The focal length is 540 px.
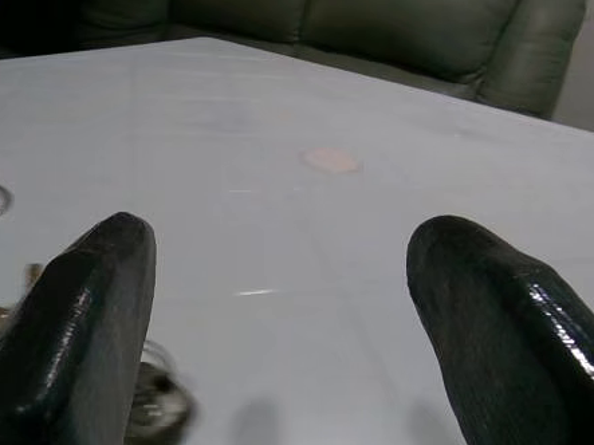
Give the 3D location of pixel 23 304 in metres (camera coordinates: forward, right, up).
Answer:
(0.066, -0.034, -0.010)

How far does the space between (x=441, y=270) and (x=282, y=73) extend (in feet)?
2.221

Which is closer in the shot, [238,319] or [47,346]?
[47,346]

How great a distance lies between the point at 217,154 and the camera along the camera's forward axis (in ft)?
1.367

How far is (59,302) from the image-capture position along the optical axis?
0.213ft

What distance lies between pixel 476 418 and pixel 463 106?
71.1 centimetres

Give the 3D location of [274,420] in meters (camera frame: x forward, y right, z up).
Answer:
(0.197, -0.008, -0.071)

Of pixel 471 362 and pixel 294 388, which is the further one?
pixel 294 388

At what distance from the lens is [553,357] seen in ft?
0.216

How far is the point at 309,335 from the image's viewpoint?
0.790 feet

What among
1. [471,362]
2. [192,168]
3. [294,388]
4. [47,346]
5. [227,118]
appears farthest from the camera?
[227,118]

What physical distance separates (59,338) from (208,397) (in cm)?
14.8

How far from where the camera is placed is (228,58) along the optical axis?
762 millimetres

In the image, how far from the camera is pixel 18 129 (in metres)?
0.386

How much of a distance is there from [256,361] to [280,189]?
177 millimetres

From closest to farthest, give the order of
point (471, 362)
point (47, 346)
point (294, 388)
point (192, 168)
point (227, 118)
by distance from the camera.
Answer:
point (47, 346)
point (471, 362)
point (294, 388)
point (192, 168)
point (227, 118)

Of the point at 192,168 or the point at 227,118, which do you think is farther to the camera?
the point at 227,118

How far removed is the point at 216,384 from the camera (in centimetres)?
20.5

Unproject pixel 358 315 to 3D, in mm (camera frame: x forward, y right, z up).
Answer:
(262, 29, -44)

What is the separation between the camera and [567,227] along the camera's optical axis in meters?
0.416

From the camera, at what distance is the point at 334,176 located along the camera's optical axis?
42.2cm

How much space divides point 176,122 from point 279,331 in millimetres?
282

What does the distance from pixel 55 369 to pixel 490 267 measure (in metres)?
0.059
